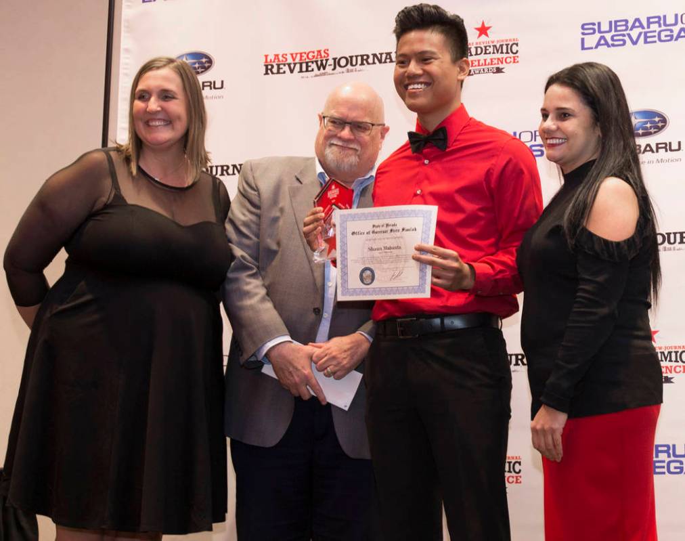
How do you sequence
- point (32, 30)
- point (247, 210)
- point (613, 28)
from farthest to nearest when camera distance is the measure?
1. point (32, 30)
2. point (613, 28)
3. point (247, 210)

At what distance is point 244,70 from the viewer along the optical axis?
4609 millimetres

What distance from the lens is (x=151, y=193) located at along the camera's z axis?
293 centimetres

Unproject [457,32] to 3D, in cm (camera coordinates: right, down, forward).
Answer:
(44, -91, 290)

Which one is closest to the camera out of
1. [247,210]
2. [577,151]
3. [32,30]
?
[577,151]

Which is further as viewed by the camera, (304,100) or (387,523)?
(304,100)

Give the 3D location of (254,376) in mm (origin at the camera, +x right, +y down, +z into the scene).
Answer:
(-347, 415, 2998)

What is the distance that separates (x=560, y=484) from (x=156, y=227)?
1.65 meters

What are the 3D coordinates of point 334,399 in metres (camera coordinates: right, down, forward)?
(-0.03, 0.49, 2.93)

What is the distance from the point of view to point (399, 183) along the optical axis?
2893mm

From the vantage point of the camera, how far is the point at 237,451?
299cm

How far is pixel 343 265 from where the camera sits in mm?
2615

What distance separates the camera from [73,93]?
5.12 meters

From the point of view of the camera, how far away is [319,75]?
14.7ft

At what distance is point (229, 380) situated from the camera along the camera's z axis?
3.07 meters

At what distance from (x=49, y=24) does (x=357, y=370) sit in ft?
11.9

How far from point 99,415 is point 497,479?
4.64 ft

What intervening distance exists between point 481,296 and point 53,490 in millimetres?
1676

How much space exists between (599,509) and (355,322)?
1159 millimetres

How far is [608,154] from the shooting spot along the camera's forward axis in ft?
8.01

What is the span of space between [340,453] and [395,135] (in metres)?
2.08
